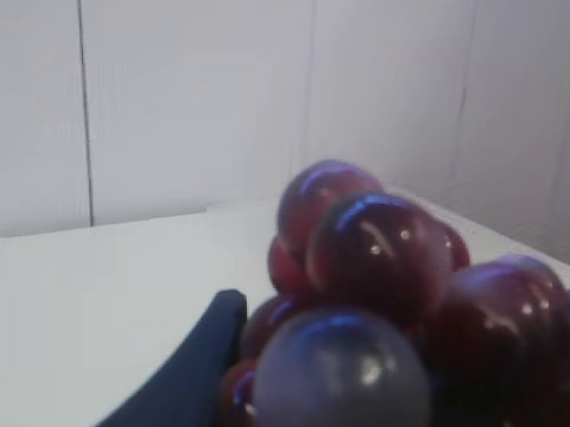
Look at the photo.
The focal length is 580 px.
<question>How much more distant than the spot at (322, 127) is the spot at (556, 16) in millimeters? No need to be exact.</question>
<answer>around 177 mm</answer>
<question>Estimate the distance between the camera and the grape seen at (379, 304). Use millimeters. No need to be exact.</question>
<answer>around 88 mm</answer>
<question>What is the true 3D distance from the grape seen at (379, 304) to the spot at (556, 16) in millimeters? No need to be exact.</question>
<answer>around 1389 mm</answer>
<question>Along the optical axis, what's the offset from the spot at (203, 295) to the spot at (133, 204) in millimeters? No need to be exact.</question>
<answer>around 217 mm</answer>
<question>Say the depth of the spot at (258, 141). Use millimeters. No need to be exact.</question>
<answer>around 1037 mm</answer>
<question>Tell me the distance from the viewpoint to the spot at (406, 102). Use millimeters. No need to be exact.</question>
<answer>around 1166 mm</answer>
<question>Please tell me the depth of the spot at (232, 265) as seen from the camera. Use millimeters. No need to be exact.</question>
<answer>around 839 mm</answer>
